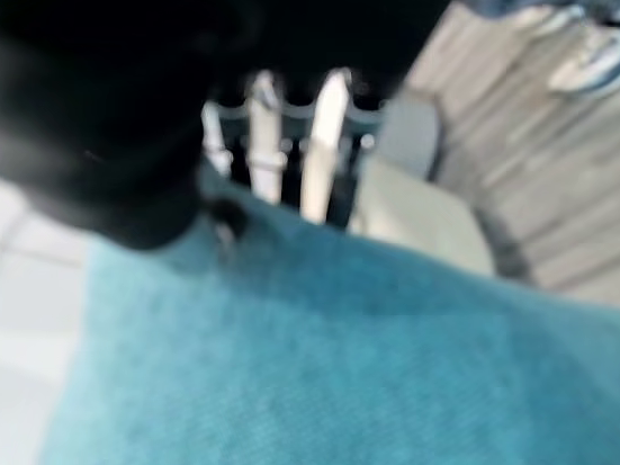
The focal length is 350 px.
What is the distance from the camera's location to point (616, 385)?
0.106 meters

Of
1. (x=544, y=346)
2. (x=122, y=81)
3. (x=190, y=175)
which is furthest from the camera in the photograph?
(x=544, y=346)

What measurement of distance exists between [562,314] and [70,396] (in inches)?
5.56

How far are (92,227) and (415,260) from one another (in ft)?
0.290

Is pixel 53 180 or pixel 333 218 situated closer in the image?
pixel 53 180

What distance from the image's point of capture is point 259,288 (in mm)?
89

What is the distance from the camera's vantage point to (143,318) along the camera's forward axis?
8.3cm

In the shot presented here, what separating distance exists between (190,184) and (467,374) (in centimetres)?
8.3

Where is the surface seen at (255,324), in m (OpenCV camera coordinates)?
(-0.013, 0.022, 0.084)

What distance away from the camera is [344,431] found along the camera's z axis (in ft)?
0.278

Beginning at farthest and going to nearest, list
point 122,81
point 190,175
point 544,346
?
point 544,346, point 190,175, point 122,81

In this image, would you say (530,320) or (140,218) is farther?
(530,320)

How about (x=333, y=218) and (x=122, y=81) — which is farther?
(x=333, y=218)

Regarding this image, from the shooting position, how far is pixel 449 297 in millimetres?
105

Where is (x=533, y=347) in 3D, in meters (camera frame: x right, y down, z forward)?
(0.062, 0.032, 0.105)

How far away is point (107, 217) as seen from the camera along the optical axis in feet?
0.230

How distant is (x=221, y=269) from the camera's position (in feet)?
0.296

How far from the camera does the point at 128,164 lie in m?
0.061

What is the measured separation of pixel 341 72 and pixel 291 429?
0.263 feet

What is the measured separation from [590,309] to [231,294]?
0.403 ft

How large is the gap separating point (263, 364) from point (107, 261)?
2.00 inches

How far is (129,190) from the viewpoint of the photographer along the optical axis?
0.218 ft

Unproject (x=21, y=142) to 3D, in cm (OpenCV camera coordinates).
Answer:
(-4.7, -1.5, 5.4)
